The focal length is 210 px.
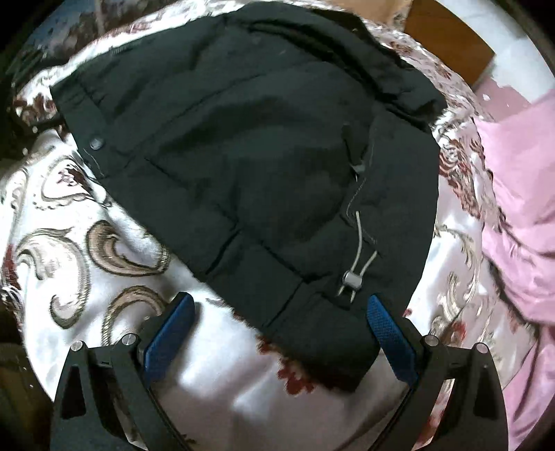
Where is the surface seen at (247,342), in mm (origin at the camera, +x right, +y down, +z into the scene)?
(-17, 56, 102)

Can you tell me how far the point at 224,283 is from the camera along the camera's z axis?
10.6 cm

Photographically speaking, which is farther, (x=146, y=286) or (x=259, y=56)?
(x=259, y=56)

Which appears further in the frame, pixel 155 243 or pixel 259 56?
pixel 259 56

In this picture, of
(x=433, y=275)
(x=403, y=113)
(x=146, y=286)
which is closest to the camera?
(x=146, y=286)

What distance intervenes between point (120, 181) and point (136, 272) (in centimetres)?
7.1

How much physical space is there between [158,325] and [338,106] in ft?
0.75

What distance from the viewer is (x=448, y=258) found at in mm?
165

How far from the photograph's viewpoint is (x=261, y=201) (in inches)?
4.66

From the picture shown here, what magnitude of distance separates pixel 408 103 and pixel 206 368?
413 millimetres

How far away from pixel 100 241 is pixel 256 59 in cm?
26.8

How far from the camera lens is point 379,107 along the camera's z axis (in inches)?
9.06

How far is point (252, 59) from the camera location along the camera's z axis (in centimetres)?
20.5

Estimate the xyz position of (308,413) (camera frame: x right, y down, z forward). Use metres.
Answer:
(0.016, 0.097, 0.086)

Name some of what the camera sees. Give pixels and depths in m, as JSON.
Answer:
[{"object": "toggle", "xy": [352, 279], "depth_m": 0.114}]

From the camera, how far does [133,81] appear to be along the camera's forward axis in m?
0.16

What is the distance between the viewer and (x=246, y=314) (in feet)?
0.33

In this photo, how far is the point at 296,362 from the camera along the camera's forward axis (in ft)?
0.33
